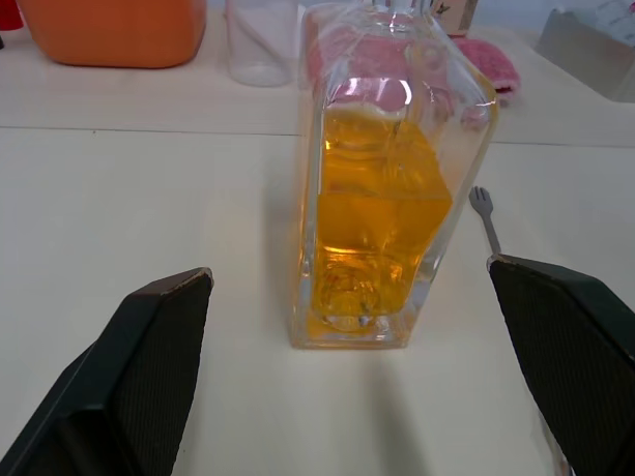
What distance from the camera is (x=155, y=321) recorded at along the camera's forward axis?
0.069 meters

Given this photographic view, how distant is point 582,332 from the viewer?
0.225ft

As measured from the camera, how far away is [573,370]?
71mm

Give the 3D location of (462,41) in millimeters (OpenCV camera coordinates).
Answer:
(151, -205, 421)

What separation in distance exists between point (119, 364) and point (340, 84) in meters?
0.091

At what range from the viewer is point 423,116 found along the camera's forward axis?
0.391 ft

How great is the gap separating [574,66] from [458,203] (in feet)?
1.564

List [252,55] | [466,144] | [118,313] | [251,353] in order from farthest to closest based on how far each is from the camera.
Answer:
[252,55] → [251,353] → [466,144] → [118,313]

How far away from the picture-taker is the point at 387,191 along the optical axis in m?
0.131

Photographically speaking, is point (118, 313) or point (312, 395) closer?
point (118, 313)

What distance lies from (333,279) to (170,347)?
87 millimetres

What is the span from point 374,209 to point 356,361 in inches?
3.05

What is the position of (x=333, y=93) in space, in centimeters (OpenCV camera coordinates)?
(0.4, -4.1, 11.5)

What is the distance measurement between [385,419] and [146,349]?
0.122 meters

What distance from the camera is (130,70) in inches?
15.96

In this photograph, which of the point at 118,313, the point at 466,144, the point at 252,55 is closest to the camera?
the point at 118,313

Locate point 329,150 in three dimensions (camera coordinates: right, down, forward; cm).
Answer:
(0.4, -2.6, 12.3)

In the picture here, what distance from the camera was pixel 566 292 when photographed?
7.3cm

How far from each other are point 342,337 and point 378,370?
21 mm

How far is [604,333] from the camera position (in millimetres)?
64

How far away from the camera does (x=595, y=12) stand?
1.548ft

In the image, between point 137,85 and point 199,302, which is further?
point 137,85
